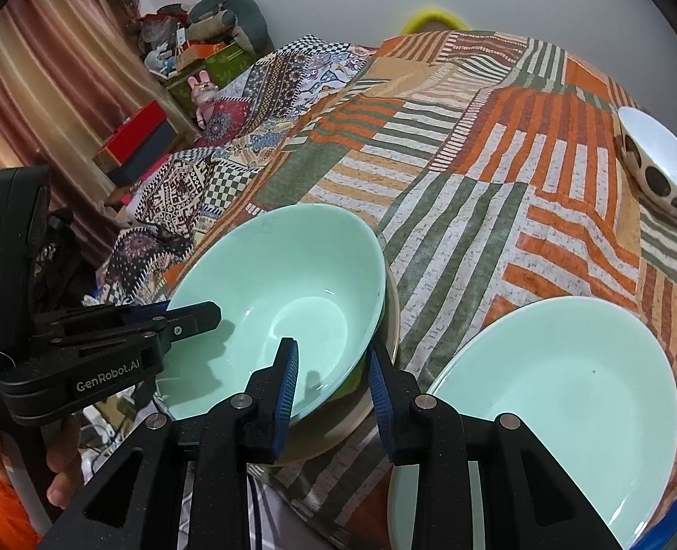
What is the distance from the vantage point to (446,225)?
197 millimetres

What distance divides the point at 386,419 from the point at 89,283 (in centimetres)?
157.1

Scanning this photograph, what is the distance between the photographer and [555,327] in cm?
12.1

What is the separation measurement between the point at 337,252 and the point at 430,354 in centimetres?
8.2

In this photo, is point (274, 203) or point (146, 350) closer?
point (146, 350)

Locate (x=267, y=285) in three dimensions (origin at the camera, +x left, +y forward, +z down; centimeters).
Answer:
(4.9, 19.4, 0.7)

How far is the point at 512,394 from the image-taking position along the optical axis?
12.1 centimetres

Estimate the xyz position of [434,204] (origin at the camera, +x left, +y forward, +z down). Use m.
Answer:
(-0.076, 0.213, -0.056)

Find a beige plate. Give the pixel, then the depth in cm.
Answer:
(343, 419), 10.8 cm

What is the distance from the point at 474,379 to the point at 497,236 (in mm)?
99

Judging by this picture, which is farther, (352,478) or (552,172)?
(552,172)

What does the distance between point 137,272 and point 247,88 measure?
0.638 meters

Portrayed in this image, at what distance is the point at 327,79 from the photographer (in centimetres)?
60.4

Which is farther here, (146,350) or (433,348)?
(433,348)

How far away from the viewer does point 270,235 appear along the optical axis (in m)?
0.188

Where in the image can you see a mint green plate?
[562, 389]

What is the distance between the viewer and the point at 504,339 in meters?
0.127

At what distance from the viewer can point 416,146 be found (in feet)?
0.857

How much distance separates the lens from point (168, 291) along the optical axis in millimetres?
431
